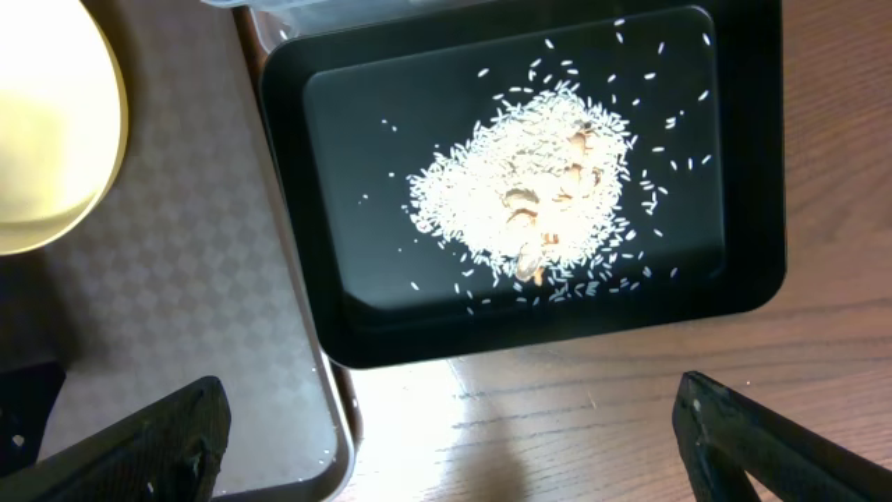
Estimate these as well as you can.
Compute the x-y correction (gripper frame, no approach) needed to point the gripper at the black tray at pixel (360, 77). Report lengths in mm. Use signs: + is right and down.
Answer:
[-51, -52]
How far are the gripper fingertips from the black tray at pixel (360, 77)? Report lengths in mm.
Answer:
231
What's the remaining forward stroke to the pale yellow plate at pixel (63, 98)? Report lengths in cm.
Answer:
21.7
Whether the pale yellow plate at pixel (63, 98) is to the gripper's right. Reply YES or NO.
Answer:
NO
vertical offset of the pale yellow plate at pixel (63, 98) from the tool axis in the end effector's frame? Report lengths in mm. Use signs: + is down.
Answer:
-41
